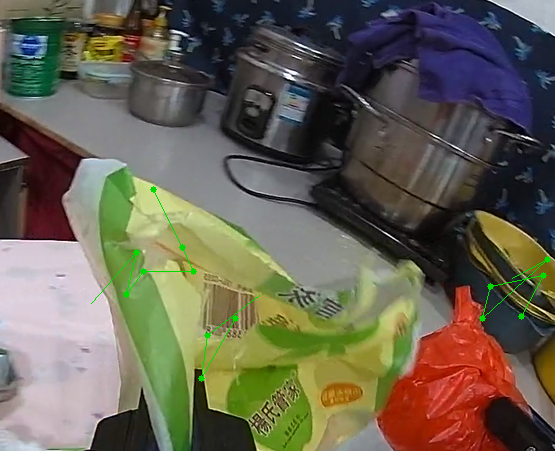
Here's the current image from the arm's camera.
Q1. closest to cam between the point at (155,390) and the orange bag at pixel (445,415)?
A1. point at (155,390)

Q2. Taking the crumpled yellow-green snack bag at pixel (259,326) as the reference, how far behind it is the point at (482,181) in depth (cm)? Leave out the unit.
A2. 55.8

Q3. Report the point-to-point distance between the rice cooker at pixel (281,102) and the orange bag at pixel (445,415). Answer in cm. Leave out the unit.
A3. 73.0

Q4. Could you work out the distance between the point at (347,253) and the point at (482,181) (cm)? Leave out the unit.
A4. 28.5

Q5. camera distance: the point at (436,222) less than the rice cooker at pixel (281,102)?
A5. Yes

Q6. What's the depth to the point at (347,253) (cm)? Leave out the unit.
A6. 66.4

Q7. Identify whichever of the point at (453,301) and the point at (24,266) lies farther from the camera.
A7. point at (453,301)

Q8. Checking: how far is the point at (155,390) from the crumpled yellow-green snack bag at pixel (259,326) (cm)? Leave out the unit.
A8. 4.1

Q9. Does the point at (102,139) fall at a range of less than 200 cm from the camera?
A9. Yes

